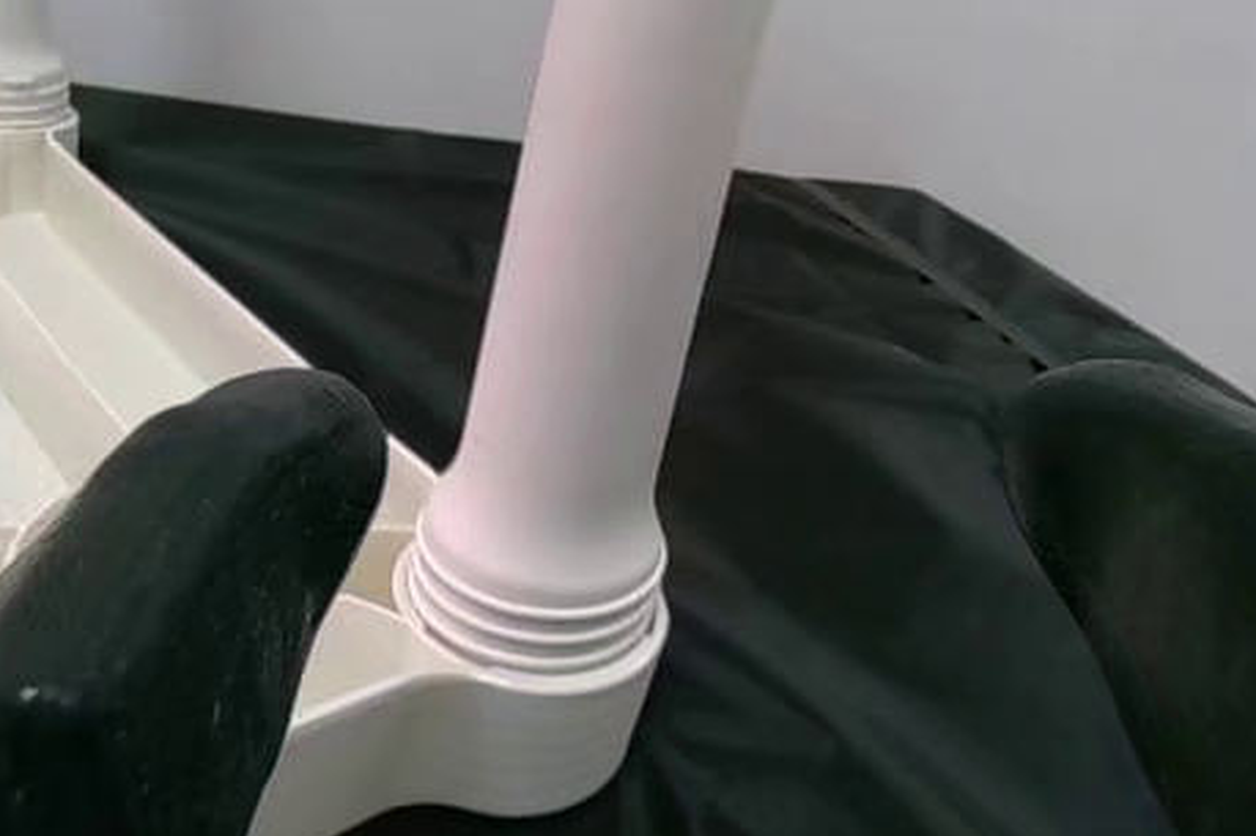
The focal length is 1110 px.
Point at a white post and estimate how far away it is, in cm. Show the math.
Pixel: (538, 555)
Endpoints: (531, 132), (728, 179)
Span in the image = sqrt((728 - 531)^2 + (179 - 132)^2) = 203 px
True span ≈ 3.5 cm
Distance from the camera = focal length * true span / span in the image = 1110 * 3.5 / 203 = 19.1 cm
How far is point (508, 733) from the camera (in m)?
0.200
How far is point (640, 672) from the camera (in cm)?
21.2
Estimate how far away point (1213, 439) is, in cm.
7.7
